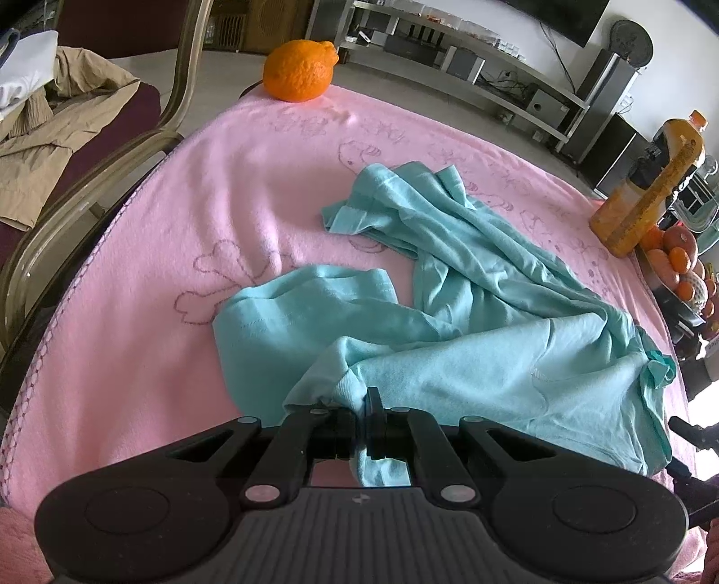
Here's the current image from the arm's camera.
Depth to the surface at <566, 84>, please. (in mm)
The distance from the camera to the surface at <566, 84> is 1561 mm.
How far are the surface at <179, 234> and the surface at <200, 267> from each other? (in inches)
Going straight from the surface at <179, 234> to the surface at <200, 267> covers 1.5 in.
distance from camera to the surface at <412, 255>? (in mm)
Looking through the camera, the surface at <412, 255> is about 266 mm away.
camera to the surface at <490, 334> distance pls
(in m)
The surface at <490, 334> has a depth from the camera of 0.202 m.
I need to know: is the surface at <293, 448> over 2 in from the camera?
Yes.
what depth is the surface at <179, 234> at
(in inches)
Measured from the camera, the surface at <179, 234> is 8.6 in away.
